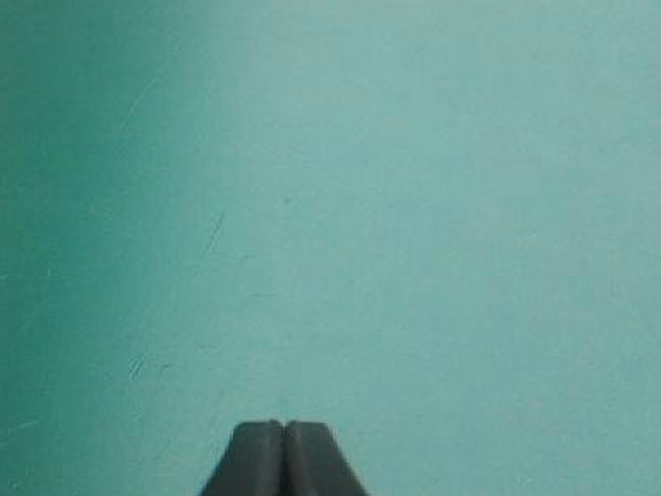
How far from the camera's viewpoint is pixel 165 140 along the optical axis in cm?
43.9

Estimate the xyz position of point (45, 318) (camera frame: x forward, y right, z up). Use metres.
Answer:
(0.392, -0.138, -0.034)

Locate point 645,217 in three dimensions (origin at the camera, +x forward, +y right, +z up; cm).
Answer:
(43.4, 16.0, 1.5)

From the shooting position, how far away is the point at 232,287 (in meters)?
0.404

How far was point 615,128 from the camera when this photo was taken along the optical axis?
0.458 metres

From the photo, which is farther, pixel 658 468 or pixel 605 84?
pixel 605 84

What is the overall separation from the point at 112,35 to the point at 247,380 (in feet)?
0.721

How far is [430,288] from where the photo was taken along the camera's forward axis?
0.411 m

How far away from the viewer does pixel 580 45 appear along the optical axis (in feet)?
1.579

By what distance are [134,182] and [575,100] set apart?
24.4 centimetres

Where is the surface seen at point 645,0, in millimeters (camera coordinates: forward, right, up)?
(497, 181, 143)

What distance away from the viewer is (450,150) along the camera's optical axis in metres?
0.447

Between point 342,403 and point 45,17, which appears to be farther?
point 45,17

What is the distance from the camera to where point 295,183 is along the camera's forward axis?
432 millimetres

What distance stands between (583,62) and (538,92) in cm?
3.4

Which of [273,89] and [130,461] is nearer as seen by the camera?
[130,461]

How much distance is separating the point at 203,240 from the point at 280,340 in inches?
2.60

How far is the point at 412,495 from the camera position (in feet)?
1.203

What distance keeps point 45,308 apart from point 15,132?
0.106 meters

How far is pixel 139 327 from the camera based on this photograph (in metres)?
0.393

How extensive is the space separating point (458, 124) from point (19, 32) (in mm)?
254
